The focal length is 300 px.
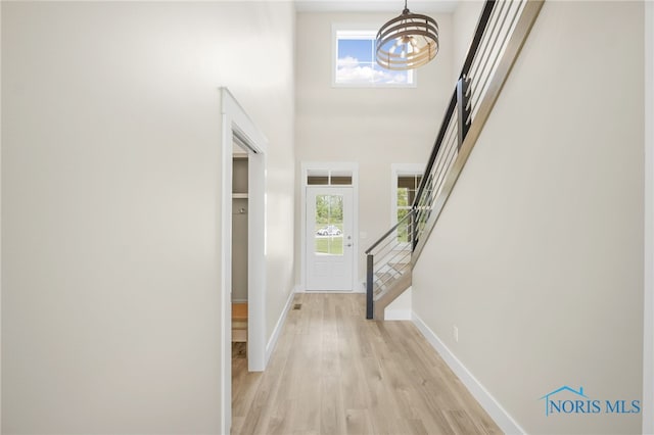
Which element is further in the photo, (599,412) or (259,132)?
(259,132)

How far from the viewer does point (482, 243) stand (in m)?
2.26

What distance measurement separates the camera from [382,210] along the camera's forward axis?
19.1ft

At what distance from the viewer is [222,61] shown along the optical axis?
5.39ft

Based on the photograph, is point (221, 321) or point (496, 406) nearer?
point (221, 321)

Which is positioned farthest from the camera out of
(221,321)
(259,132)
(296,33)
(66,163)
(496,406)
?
(296,33)

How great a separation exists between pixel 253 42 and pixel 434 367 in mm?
3220

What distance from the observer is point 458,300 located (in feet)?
8.74

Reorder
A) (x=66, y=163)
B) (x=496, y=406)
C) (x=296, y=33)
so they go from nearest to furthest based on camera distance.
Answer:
(x=66, y=163) < (x=496, y=406) < (x=296, y=33)

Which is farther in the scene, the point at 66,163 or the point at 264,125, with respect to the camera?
the point at 264,125

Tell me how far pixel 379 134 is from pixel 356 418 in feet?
16.0

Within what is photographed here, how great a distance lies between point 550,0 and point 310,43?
5.03m

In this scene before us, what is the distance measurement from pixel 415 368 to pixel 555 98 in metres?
2.38

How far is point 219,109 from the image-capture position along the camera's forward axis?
1.59 meters

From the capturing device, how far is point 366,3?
5.58 meters

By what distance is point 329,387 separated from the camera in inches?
95.8

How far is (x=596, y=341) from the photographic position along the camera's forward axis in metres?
1.31

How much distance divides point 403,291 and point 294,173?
291cm

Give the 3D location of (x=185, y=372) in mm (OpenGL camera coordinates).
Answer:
(-588, -644, -1248)

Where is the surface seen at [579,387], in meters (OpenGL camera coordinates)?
(1.18, -0.79, -1.40)

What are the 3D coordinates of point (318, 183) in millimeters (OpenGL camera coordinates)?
(-169, 666, -5836)

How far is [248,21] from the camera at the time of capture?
2.22 metres

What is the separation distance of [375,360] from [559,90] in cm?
256
